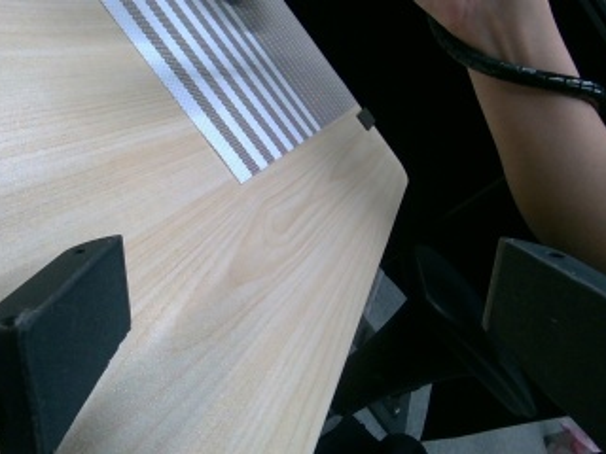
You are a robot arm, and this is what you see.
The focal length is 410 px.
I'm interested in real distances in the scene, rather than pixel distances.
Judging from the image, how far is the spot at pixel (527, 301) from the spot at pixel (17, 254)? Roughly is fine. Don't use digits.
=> one hundred twenty-seven millimetres
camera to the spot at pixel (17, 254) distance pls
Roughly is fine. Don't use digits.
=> one hundred seven millimetres
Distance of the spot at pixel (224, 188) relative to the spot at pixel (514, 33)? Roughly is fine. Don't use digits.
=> two hundred eighteen millimetres
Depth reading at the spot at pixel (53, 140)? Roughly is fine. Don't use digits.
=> one hundred thirty-four millimetres
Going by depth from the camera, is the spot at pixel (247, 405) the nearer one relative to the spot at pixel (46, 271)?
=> no
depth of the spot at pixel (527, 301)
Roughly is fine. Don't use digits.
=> eighty-eight millimetres
